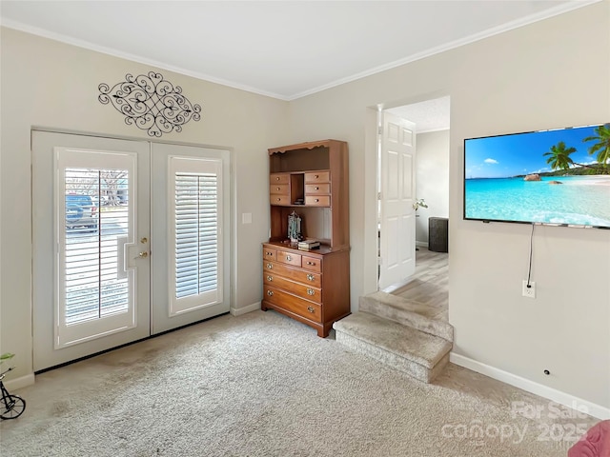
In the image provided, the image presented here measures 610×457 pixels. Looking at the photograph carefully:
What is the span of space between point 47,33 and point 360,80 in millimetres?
2743

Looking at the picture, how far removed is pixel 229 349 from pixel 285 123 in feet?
9.41

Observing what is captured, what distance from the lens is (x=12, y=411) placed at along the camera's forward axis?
2.21 m

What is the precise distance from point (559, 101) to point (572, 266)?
3.73 feet

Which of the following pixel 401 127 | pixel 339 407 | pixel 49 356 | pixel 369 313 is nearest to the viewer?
pixel 339 407

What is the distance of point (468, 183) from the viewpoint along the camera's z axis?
8.55 feet

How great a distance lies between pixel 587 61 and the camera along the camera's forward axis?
2.12 meters

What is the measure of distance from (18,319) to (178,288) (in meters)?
1.29

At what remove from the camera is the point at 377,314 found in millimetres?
3412

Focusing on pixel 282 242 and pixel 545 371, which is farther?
pixel 282 242

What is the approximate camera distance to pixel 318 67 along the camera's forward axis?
322 cm

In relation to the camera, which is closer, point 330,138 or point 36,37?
point 36,37

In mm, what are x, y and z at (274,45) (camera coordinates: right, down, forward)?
(-264, -1561, 2756)

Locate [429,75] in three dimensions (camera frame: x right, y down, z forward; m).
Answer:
(1.10, -1.36, 2.88)

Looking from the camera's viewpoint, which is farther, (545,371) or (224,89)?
(224,89)

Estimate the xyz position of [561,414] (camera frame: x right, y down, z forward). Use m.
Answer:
(1.72, 1.25, 2.17)

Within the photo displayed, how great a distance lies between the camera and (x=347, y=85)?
11.6ft

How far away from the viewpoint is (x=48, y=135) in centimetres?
262

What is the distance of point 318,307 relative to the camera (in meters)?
3.39

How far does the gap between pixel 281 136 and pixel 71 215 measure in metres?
2.53

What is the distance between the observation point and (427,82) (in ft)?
9.48

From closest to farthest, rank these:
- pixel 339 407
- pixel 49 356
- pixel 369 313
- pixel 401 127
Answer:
1. pixel 339 407
2. pixel 49 356
3. pixel 369 313
4. pixel 401 127

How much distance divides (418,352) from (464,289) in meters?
0.66
